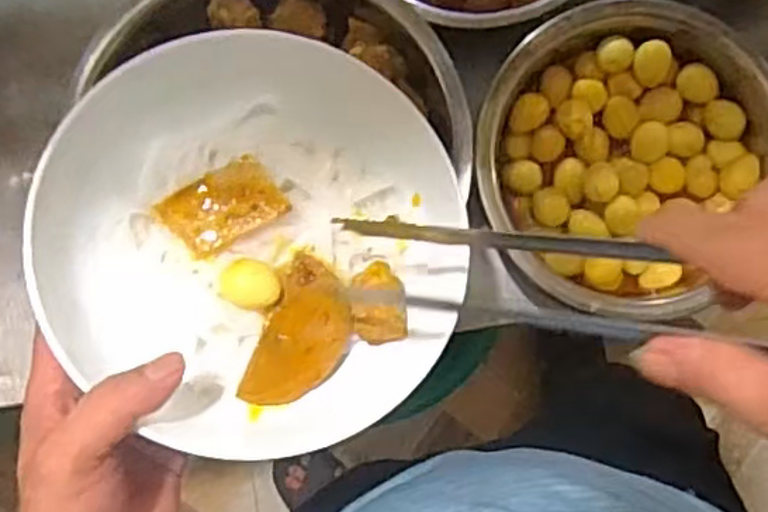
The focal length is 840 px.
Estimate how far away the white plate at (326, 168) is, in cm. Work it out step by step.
Endpoints: (23, 251), (469, 254)
True size: about 21.4 cm
Size in pixels = sqrt((469 - 23)^2 + (254 - 251)^2) = 446 px
Distance = focal length * true size / size in pixels = 840 * 21.4 / 446 = 40.3 cm
